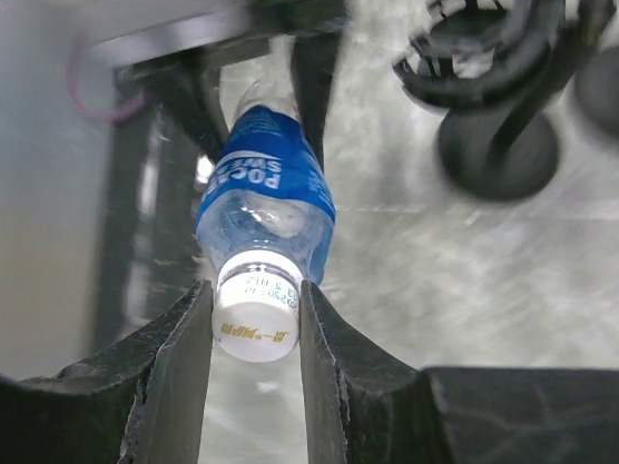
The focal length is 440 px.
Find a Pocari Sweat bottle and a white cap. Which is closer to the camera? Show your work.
Pocari Sweat bottle: pixel (266, 214), depth ~ 16.3 cm
White cap: pixel (256, 308), depth ~ 13.4 cm
Comparison: 13.4 < 16.3
Closer: white cap
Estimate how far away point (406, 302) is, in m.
0.398
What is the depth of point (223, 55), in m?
0.188
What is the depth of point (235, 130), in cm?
20.5
